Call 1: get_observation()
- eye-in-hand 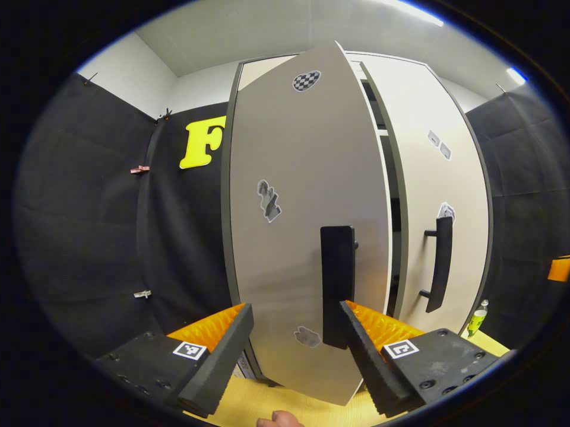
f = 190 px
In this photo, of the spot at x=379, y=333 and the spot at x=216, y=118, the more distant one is the spot at x=216, y=118.
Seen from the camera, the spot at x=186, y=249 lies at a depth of 0.82 metres.
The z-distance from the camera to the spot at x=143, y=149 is 0.80 metres.
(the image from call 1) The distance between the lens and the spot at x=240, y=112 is 0.33 metres.
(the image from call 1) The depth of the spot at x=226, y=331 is 0.09 metres.
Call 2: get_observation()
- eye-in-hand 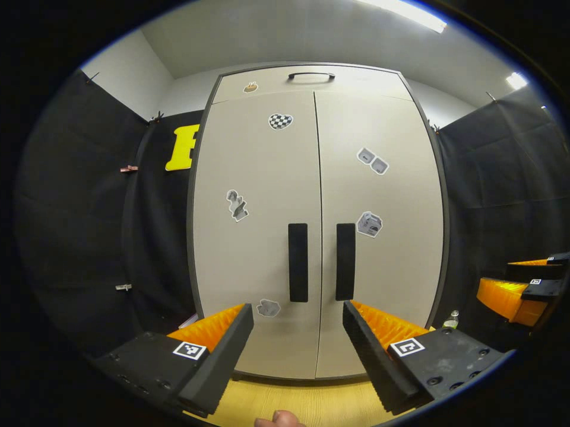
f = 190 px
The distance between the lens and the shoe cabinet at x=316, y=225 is 0.31 metres.
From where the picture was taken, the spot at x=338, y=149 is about 0.32 metres away.
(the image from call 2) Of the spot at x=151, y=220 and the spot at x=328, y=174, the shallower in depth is the spot at x=328, y=174.
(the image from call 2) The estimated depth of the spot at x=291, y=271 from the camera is 0.31 metres.
